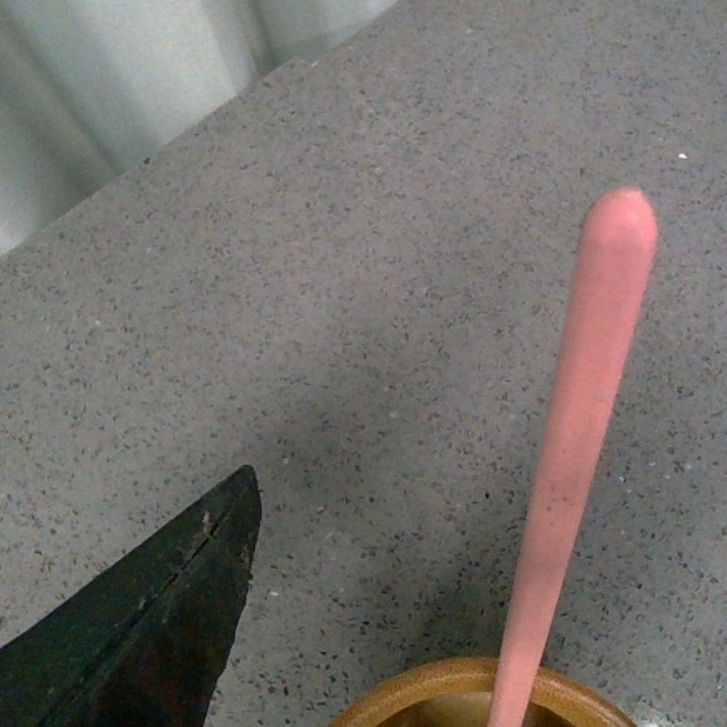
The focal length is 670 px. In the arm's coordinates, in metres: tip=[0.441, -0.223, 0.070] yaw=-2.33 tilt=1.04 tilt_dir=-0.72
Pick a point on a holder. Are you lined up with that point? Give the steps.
Holder: at (414, 696)
Spot straight below the gripper: (514, 483)
Offset right in the picture ≈ -0.019 m
Offset up in the picture ≈ -0.028 m
Picture right, in the arm's axes = (cos(yaw), sin(yaw)) = (cos(-2.33), sin(-2.33)) = (-0.688, -0.725)
Picture up, in the arm's axes = (-sin(yaw), cos(yaw)) = (0.725, -0.688)
Move = offset right × picture right + offset up × picture up = -0.019 × (-0.688, -0.725) + (-0.028) × (0.725, -0.688) = (-0.007, 0.033) m
Goal = tip + move = (0.441, -0.223) + (-0.007, 0.033) = (0.434, -0.190) m
Distance to move = √((-0.007)² + 0.033²) = 0.034 m
Lined up (within 0.02 m)? 0.034 ≥ 0.02, so no
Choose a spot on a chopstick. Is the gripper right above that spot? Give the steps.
Chopstick: at (582, 411)
Spot straight below the gripper: (514, 483)
Offset right in the picture ≈ 0.008 m
Offset up in the picture ≈ 0.002 m
Picture right, in the arm's axes = (cos(yaw), sin(yaw)) = (cos(-2.33), sin(-2.33)) = (-0.688, -0.725)
Picture up, in the arm's axes = (-sin(yaw), cos(yaw)) = (0.725, -0.688)
Move = offset right × picture right + offset up × picture up = 0.008 × (-0.688, -0.725) + 0.002 × (0.725, -0.688) = (-0.004, -0.007) m
Goal = tip + move = (0.441, -0.223) + (-0.004, -0.007) = (0.437, -0.230) m
Distance to move = √((-0.004)² + (-0.007)²) = 0.008 m
Lined up (within 0.02 m)? 0.008 < 0.02, so yes
